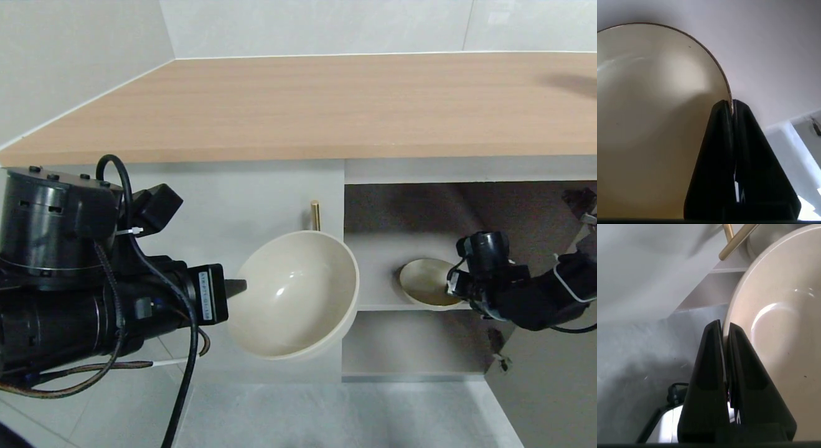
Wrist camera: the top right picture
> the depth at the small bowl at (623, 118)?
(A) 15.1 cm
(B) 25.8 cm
A
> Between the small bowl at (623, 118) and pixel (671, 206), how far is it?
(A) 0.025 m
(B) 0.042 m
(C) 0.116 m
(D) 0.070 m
D
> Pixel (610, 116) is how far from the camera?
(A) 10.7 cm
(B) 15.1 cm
B
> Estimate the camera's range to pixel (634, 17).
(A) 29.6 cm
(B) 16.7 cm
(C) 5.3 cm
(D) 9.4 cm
B
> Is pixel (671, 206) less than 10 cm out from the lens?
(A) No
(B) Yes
A
